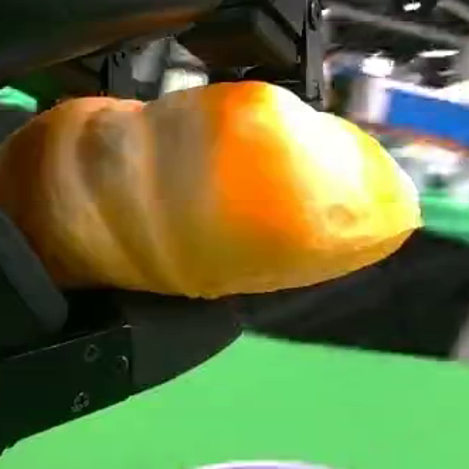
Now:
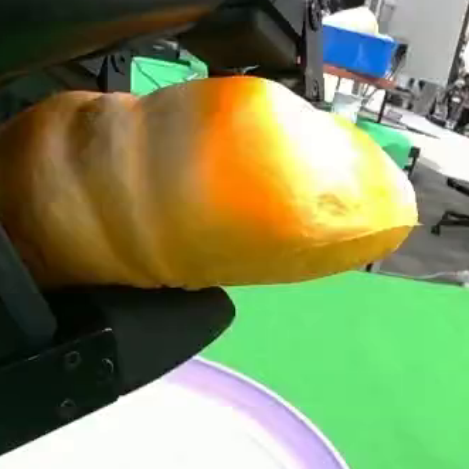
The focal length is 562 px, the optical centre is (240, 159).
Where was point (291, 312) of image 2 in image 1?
[441, 423]
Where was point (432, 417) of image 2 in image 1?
out of view
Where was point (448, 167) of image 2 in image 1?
out of view
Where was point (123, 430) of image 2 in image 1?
out of view
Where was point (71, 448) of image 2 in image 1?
out of view
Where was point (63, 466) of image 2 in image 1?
out of view
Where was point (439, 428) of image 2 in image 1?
out of view
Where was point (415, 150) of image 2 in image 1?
out of view
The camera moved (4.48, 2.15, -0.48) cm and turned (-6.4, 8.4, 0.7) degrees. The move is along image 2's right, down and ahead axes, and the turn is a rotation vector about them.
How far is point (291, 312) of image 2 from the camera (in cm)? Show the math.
In image 1: (441, 423)
Lens distortion: too large to triangulate
Estimated depth ≈ 43.3 cm
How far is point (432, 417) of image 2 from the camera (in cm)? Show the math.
In image 1: out of view, so can't triangulate
Estimated depth ≈ 33.9 cm
